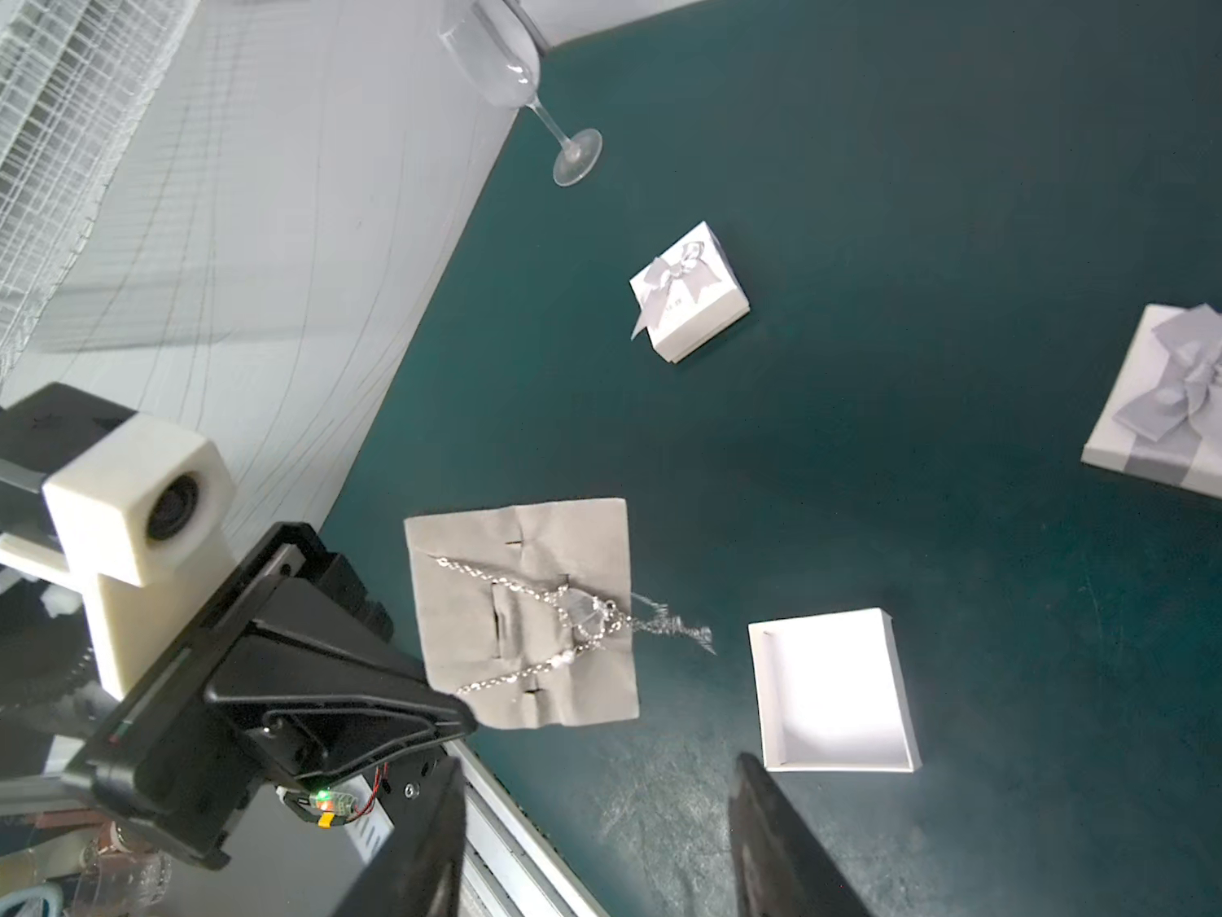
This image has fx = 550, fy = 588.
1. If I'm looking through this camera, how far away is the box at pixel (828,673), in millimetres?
310 mm
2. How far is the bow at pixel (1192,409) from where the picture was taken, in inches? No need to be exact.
10 in
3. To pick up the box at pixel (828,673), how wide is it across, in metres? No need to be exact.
0.07 m
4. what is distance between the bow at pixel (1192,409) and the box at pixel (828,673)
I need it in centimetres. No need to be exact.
20 cm
